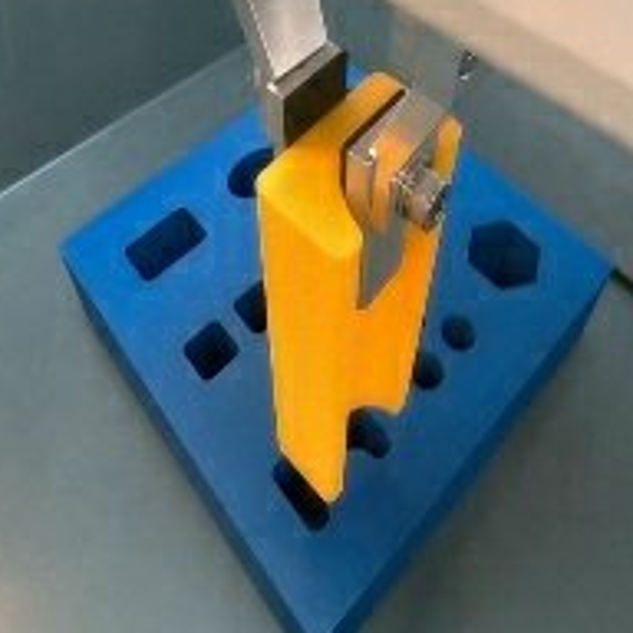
What distance separates the point at (120,502) from the camera, in mm? Reply in plain English.
That's 275 millimetres.
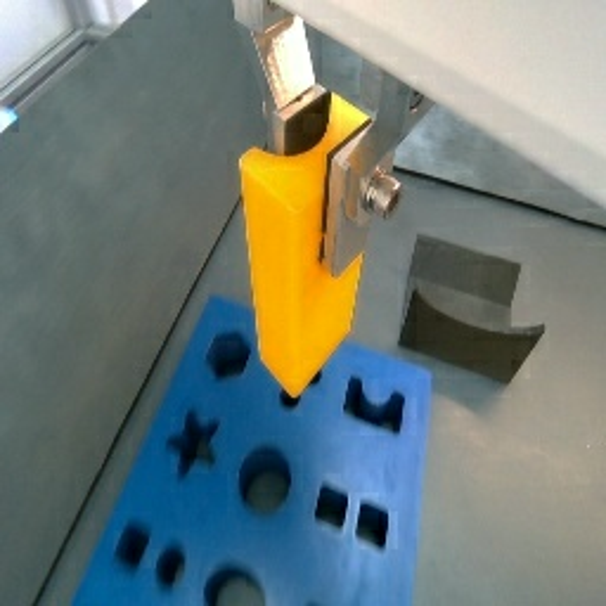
What distance separates the point at (597,379) from the camera, in mm? Reply in plain English.
That's 393 millimetres.
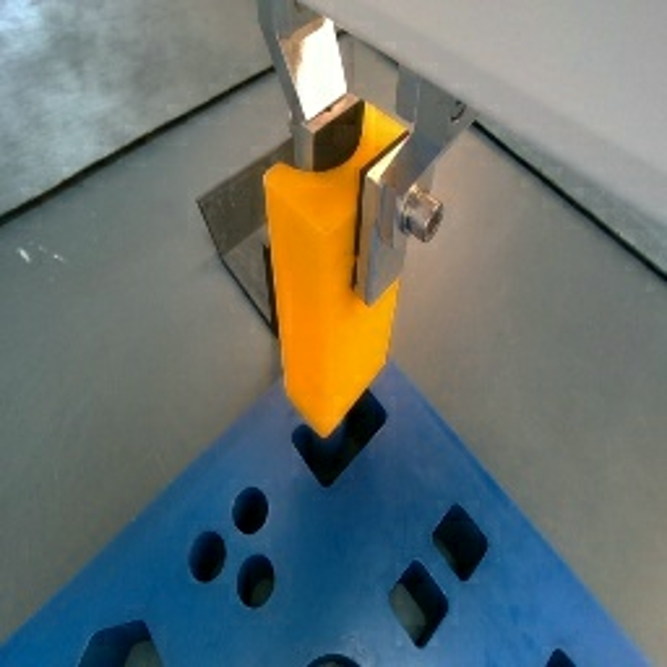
What distance separates the point at (501,493) from the camera, in mm? Reply in plain English.
That's 219 millimetres.
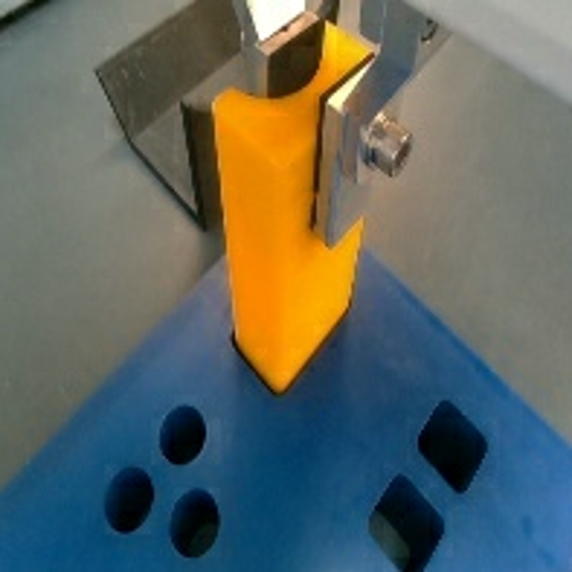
What distance separates the point at (541,480) from the camera, in mm? Reply in plain English.
That's 179 millimetres.
